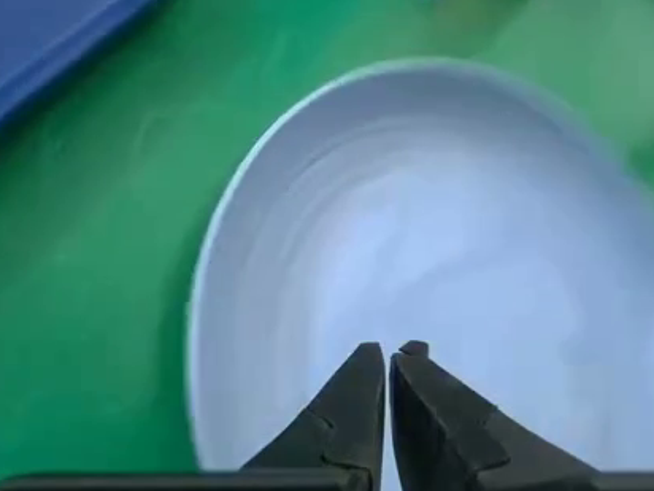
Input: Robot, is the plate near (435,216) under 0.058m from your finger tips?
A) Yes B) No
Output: B
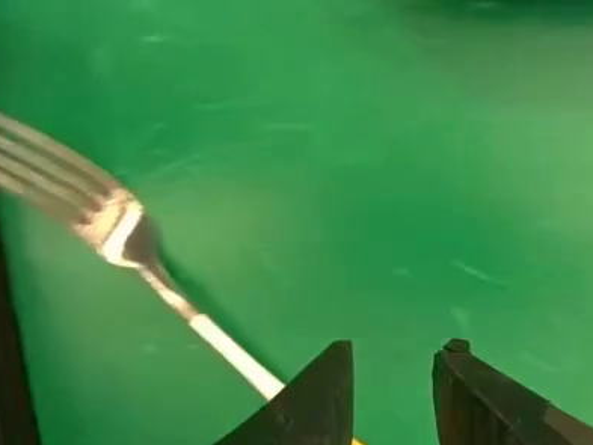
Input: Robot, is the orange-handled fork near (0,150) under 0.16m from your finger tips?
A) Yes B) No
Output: B
